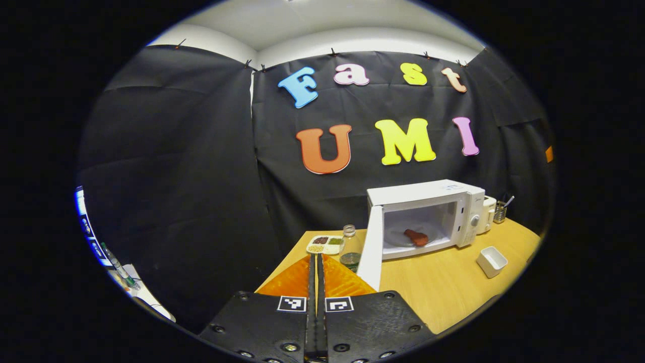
closer to viewer pixel <451, 176> vs pixel <287, 89> = pixel <451, 176>
estimated 3D distance, pixel <422, 120> to pixel <244, 108> (centimetres) = 101.2
pixel <360, 283> distance from viewpoint (centimetres) = 8.5
